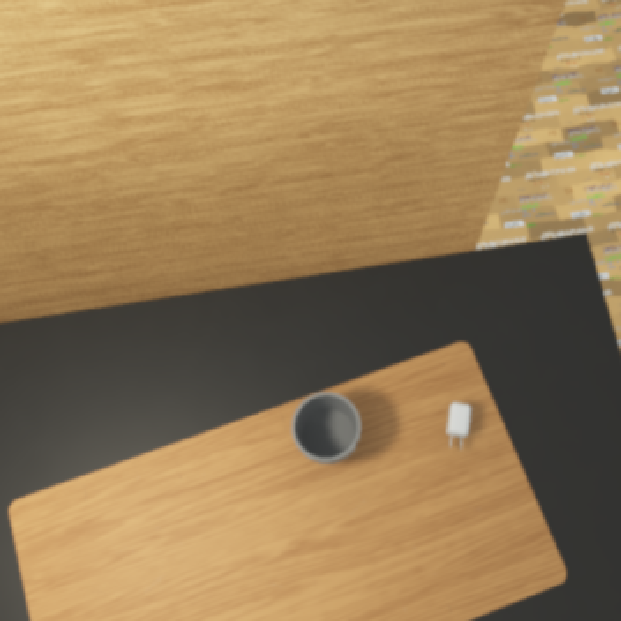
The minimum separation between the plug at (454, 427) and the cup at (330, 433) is 0.11 m.
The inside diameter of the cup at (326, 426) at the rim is 0.07 m.
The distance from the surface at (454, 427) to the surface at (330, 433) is 0.16 m.
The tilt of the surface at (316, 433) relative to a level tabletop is 0°.
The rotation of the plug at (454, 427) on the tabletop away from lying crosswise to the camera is 79°.
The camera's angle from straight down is 20°.
